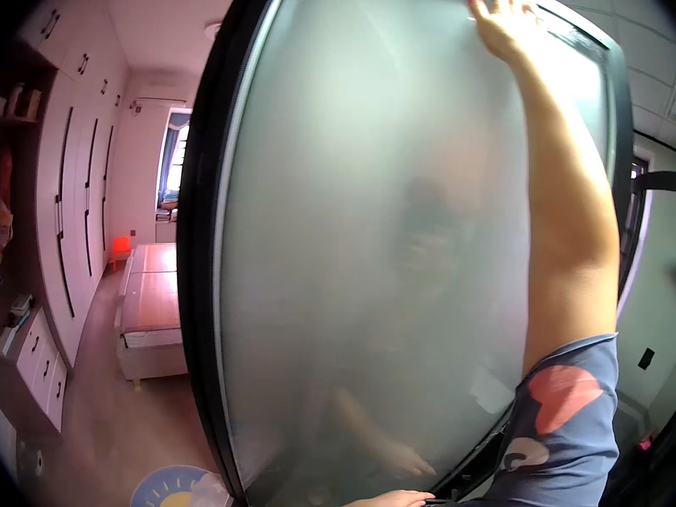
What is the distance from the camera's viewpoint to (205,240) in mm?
385

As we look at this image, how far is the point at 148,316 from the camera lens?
1.43 metres

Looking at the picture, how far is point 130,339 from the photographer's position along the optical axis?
1.27 m

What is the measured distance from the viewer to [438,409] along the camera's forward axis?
1.635 ft

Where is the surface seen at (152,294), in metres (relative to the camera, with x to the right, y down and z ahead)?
(-1.475, 0.309, 1.664)

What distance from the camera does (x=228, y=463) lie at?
0.60 metres

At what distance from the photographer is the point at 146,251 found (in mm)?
2390

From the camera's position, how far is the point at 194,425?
1.08 metres

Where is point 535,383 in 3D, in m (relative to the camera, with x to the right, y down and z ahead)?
(0.135, 0.089, 0.123)

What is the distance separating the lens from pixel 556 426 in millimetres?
91

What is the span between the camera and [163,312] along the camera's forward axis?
4.924ft
